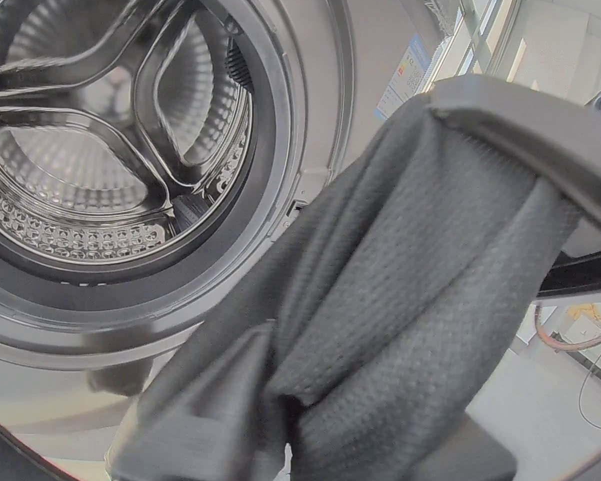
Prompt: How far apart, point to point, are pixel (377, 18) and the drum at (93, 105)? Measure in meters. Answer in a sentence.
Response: The drum at (93, 105) lies at a distance from pixel (377, 18) of about 0.418 meters.

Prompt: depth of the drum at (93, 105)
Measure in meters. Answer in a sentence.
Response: Measured from the camera, the drum at (93, 105) is 0.302 meters away.

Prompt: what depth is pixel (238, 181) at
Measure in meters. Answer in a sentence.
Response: Pixel (238, 181) lies at roughly 0.297 meters from the camera.

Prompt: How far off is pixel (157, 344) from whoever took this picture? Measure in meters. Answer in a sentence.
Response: The z-distance from the camera to pixel (157, 344) is 0.291 meters.

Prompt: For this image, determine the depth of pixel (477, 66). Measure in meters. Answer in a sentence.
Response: Pixel (477, 66) lies at roughly 1.561 meters from the camera.

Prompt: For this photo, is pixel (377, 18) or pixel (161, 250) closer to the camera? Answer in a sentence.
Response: In the comparison between pixel (377, 18) and pixel (161, 250), the closer to the camera is pixel (377, 18).

